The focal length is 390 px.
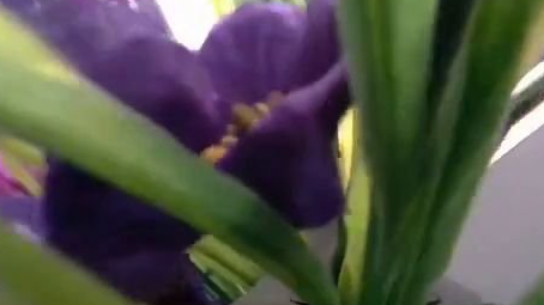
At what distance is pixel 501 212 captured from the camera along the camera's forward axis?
320mm

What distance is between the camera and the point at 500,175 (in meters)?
0.35

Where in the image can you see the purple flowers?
(358, 294)

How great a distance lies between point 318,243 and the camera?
0.08 meters

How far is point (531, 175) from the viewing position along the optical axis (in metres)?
0.34

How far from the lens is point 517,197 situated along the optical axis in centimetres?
32.5

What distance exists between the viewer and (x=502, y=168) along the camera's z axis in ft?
1.16

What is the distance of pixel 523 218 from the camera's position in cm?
30.9
